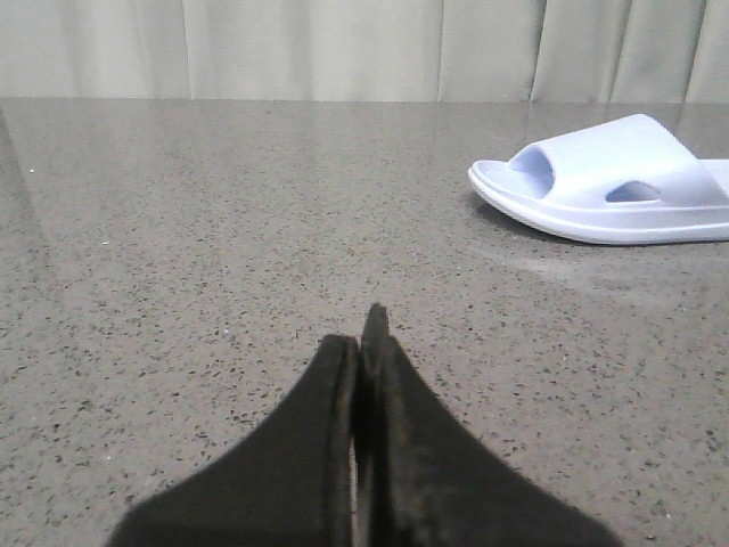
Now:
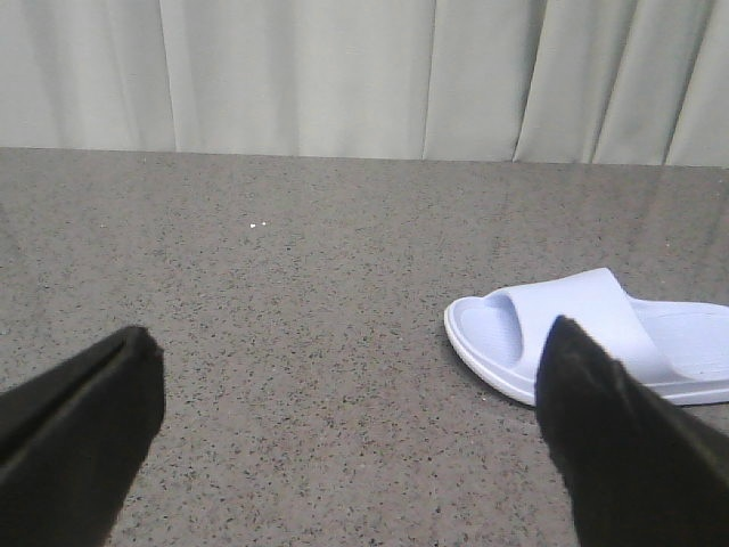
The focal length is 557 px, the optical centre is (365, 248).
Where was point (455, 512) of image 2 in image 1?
[489, 307]
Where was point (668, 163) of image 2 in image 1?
[688, 101]
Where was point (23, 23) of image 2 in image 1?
out of view
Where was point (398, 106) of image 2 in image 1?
[411, 45]
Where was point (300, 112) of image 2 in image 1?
[314, 54]
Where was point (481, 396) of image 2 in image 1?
[511, 235]
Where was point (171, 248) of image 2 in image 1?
[184, 152]
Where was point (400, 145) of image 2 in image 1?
[414, 87]
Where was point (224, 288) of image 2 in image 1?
[238, 174]
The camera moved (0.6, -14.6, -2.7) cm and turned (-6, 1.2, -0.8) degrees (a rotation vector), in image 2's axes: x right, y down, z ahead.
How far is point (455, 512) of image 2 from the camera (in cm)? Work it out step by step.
Same point in image 1: (489, 307)
Lens distortion: small
Without the rotation = (489, 307) rotated by (6, -1.2, 0.8) degrees = (476, 250)
Shift in y = 250 - 512 = -262 px
Pixels from centre = 250 - 248 = 2 px
Depth = (focal length * move down - pixels from centre * move ahead) / shift = (557 * (-14.6) - 2 * (-2.7)) / (-262) = (-8132.2 - (-5.4)) / (-262) = -8126.8 / (-262) = 31.0 cm
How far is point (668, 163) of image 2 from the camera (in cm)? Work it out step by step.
Same point in image 1: (688, 101)
Lens distortion: small
Without the rotation = (688, 101) rotated by (6, -1.2, 0.8) degrees = (686, 43)
Shift in y = 43 - 163 = -120 px
Pixels from centre = 43 - 248 = -205 px
Depth = (focal length * move down - pixels from centre * move ahead) / shift = (557 * (-14.6) - (-205) * (-2.7)) / (-120) = (-8132.2 - 553.5) / (-120) = -8685.7 / (-120) = 72.4 cm
